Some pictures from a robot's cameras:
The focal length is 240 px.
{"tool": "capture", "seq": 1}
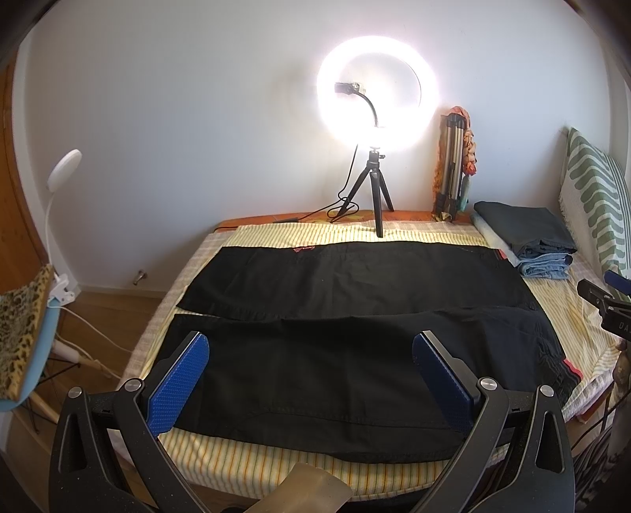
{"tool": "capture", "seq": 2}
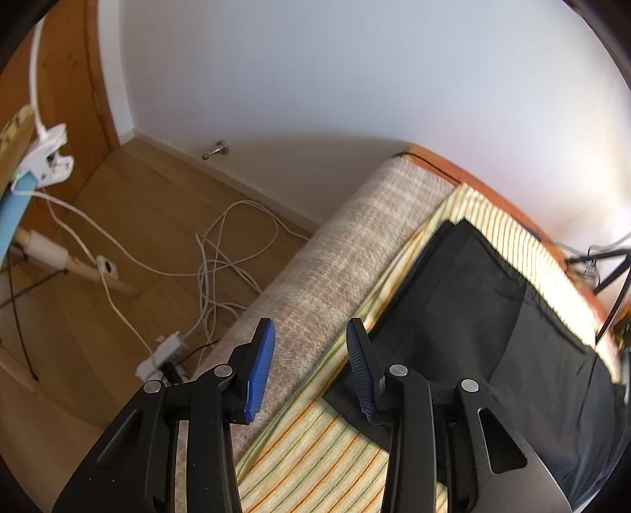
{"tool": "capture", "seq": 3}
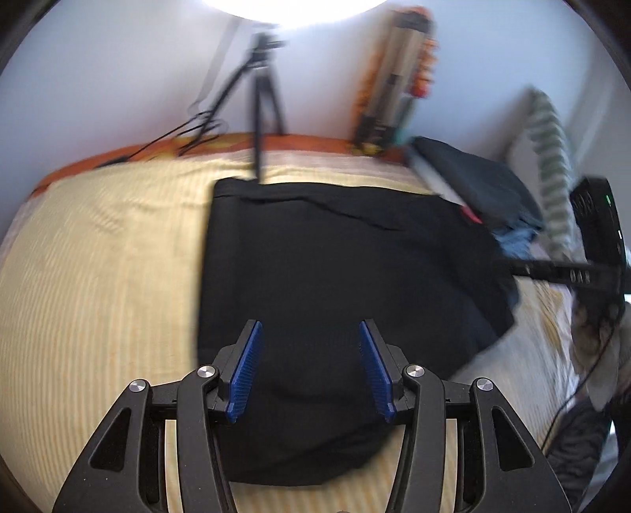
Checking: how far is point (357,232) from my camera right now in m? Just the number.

0.242

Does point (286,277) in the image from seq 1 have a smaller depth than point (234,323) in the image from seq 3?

no

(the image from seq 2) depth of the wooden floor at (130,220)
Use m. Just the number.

0.607

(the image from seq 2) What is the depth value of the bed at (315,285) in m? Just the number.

0.167

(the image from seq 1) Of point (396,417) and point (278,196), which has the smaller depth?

point (396,417)

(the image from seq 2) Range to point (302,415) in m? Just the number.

0.114

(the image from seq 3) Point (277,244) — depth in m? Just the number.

0.210

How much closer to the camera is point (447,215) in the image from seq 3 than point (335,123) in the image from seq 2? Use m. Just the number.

0.105

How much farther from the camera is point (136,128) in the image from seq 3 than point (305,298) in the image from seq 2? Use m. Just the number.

0.126

